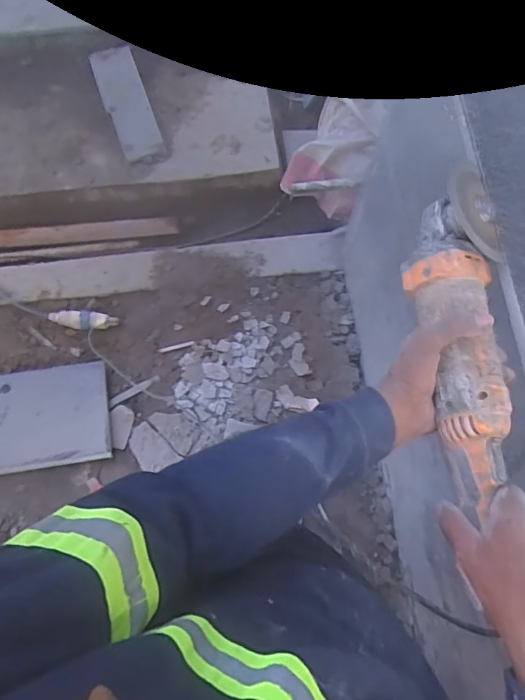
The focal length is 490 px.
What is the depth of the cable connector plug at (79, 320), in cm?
144.8
